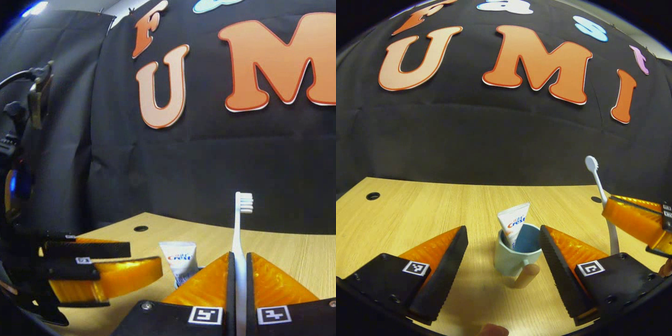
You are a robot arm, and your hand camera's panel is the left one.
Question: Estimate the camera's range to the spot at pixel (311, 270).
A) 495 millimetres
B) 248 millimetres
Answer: B) 248 millimetres

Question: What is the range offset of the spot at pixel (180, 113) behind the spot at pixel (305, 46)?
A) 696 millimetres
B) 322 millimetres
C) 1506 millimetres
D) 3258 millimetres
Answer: B) 322 millimetres

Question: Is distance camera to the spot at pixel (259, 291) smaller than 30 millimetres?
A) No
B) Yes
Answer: A) No

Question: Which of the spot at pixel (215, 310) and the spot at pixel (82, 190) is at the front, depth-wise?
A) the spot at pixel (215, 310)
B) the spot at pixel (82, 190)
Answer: A) the spot at pixel (215, 310)

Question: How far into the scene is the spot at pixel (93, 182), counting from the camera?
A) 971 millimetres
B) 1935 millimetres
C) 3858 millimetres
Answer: A) 971 millimetres

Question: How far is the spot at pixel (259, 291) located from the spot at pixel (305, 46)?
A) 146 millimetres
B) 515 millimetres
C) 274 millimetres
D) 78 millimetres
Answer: B) 515 millimetres

